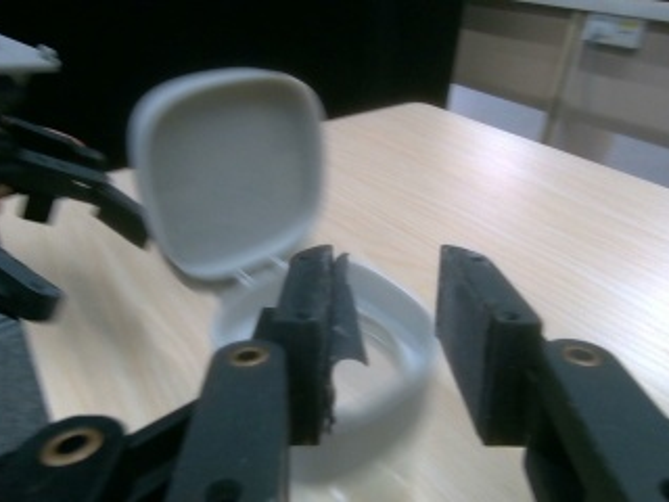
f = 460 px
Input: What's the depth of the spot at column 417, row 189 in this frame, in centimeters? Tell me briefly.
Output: The spot at column 417, row 189 sits about 46.4 centimetres away.
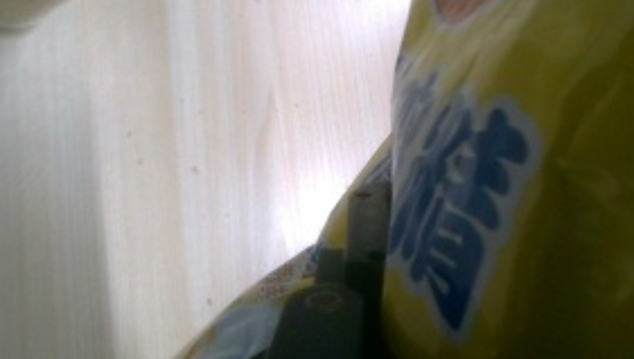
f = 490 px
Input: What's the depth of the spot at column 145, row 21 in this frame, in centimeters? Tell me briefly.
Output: The spot at column 145, row 21 sits about 22.7 centimetres away.
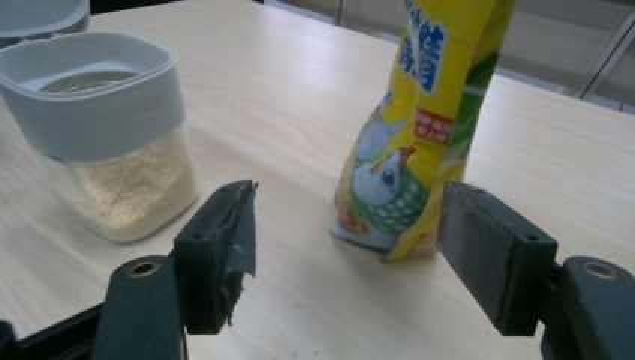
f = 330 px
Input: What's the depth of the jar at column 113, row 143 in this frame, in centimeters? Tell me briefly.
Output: The jar at column 113, row 143 sits about 15.7 centimetres away.
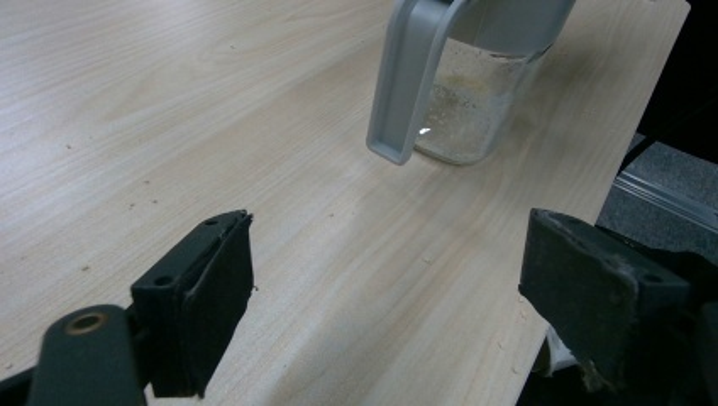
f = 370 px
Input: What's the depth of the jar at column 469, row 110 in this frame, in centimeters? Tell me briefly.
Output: The jar at column 469, row 110 sits about 17.8 centimetres away.
